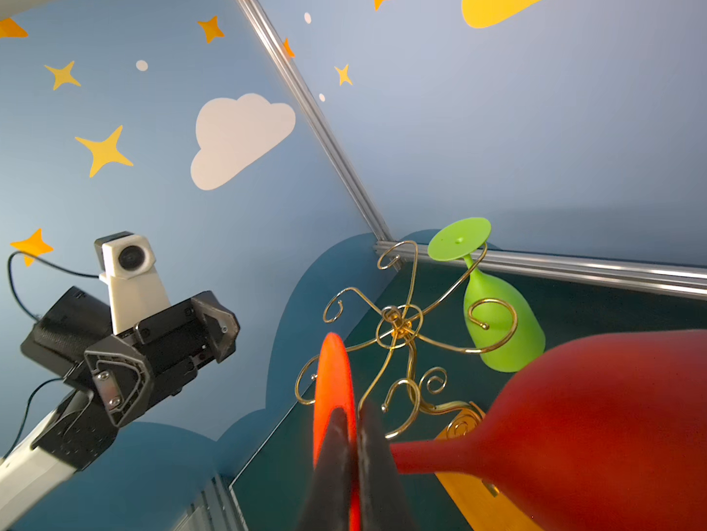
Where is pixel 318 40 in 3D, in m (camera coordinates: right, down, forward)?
(-0.077, -0.464, 0.679)

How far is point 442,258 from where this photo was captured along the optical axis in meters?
0.373

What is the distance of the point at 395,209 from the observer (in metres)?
0.915

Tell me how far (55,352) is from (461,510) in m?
0.532

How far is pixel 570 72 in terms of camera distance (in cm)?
43.2

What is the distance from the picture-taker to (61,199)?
606mm

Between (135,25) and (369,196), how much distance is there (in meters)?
0.657

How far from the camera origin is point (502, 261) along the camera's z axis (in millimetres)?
702

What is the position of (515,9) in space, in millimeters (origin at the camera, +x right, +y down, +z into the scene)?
(219, -323, 419)

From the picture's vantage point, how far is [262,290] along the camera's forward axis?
85.0cm

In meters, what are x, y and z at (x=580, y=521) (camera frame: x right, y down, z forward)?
(0.070, 0.074, 0.111)

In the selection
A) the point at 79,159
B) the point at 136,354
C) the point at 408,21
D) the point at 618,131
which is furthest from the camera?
the point at 79,159

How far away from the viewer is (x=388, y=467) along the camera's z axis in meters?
0.074

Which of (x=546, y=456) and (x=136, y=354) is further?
(x=136, y=354)

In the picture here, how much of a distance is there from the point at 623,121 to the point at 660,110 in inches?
1.47

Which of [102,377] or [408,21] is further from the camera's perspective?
[408,21]

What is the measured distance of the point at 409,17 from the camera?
1.689 ft

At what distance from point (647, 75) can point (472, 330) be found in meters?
0.358

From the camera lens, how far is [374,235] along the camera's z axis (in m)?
1.028

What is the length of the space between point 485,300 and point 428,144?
0.398m

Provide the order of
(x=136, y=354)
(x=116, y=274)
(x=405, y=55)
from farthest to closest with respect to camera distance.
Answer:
(x=405, y=55), (x=116, y=274), (x=136, y=354)

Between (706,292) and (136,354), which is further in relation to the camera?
(706,292)

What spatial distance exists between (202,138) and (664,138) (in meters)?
0.821
